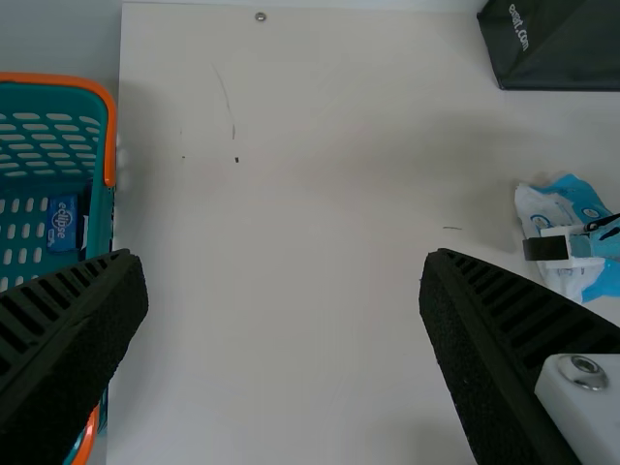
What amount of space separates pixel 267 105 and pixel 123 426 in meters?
0.362

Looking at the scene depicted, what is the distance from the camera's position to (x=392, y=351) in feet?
1.249

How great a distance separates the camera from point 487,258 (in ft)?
1.396

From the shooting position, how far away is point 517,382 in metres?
0.068

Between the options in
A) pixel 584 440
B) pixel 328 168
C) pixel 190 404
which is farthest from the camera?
pixel 328 168

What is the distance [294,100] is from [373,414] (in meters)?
0.355

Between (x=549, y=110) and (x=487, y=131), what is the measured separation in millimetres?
101

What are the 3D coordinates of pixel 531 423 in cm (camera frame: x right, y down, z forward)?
(3.6, 3.2, 6.1)

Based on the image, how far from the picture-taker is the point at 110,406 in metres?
0.335

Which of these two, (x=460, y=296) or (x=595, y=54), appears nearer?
(x=460, y=296)

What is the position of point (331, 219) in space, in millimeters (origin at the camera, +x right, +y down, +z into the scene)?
(24, -8, 416)

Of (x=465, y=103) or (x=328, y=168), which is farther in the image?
(x=465, y=103)

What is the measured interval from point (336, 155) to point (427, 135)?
0.121 meters

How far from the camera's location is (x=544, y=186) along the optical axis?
18.17 inches

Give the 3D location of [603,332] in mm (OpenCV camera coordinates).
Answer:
(58, 21, 74)

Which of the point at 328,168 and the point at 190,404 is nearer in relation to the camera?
the point at 190,404

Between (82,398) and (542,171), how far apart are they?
0.527 m

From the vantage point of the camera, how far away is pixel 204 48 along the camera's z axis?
462 millimetres

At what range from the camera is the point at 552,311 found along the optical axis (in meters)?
0.081

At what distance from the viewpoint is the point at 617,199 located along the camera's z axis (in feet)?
1.536

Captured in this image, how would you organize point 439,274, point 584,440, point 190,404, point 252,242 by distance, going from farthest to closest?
point 252,242, point 190,404, point 439,274, point 584,440

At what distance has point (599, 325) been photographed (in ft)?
0.250

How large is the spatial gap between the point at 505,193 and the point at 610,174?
0.154 metres
